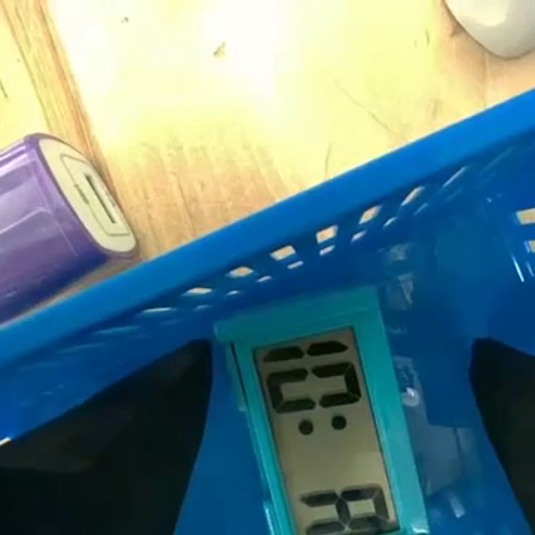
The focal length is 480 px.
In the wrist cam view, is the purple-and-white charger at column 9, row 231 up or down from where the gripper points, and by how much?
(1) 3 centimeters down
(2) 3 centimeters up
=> (2)
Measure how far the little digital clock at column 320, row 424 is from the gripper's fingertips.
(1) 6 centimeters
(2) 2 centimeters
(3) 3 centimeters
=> (2)
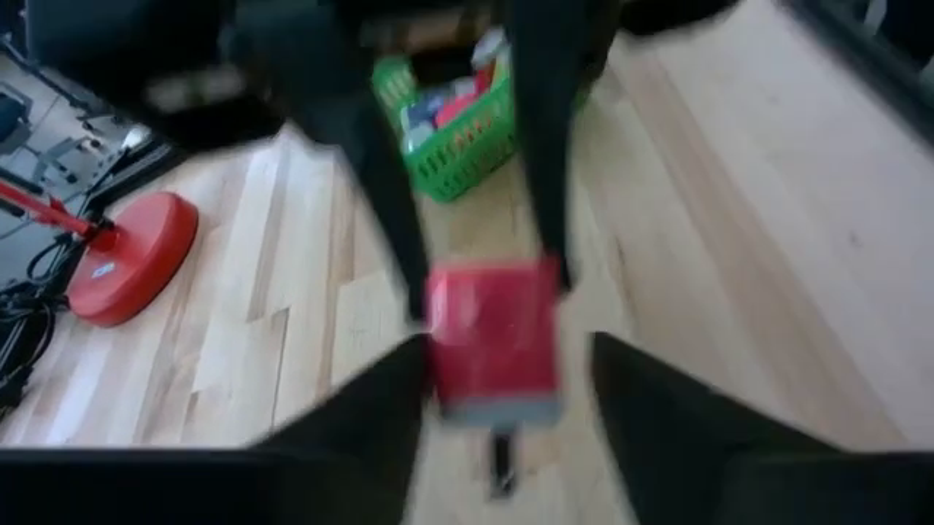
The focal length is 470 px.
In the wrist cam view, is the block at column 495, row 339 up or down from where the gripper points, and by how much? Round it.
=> 1 centimeter up
